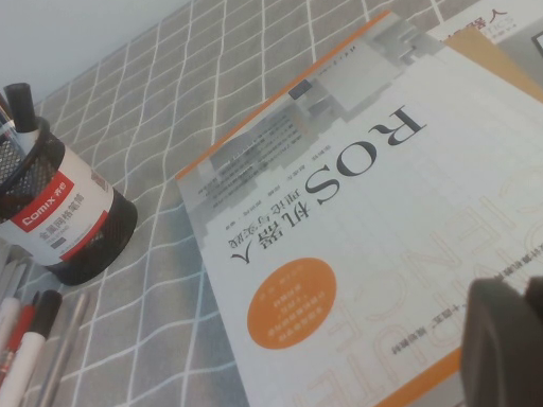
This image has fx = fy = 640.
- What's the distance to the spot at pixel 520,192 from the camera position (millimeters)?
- It's 259 mm away.
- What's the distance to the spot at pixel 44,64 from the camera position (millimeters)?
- It's 788 mm away.
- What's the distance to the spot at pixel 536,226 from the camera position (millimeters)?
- It's 245 mm away.
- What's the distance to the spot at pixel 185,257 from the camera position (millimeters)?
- It's 431 mm away.
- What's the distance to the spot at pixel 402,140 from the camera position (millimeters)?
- It's 323 mm away.
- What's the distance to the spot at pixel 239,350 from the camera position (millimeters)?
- It's 298 mm away.
